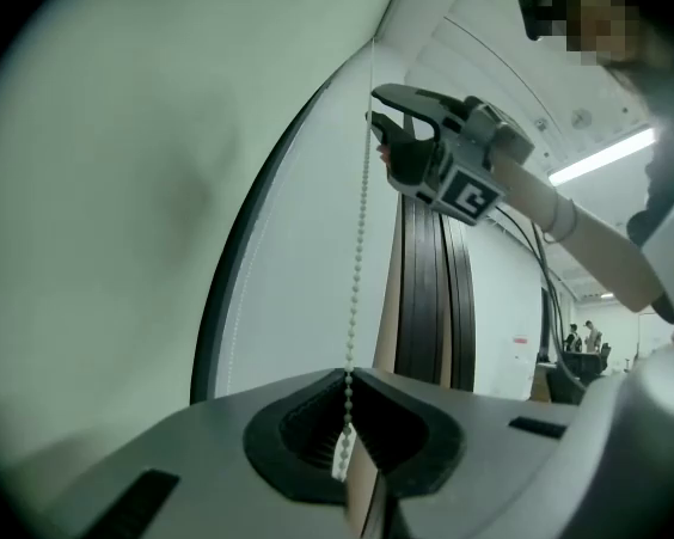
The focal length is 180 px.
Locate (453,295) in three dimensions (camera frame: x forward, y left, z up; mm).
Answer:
(556, -409, -90)

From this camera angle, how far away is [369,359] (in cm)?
27.9

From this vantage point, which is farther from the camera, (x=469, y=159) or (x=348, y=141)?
(x=348, y=141)

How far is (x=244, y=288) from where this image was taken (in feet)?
0.808

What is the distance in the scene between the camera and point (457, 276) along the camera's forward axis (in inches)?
22.72

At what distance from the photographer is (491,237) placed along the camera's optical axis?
2.123 metres

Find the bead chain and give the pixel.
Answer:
(359, 246)

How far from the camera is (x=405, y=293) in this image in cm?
39.3

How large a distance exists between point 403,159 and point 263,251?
227 millimetres

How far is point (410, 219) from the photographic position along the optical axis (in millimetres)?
435

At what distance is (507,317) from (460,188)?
10.376 ft

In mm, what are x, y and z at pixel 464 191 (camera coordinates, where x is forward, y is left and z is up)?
(137, -115, 73)

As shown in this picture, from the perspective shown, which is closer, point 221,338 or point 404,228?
point 221,338

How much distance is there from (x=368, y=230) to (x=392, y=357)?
0.907 feet

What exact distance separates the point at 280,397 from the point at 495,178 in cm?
21.4

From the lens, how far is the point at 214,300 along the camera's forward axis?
21.7 centimetres

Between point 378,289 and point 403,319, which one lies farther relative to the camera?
point 403,319

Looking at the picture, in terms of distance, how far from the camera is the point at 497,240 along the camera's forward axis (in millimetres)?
2155
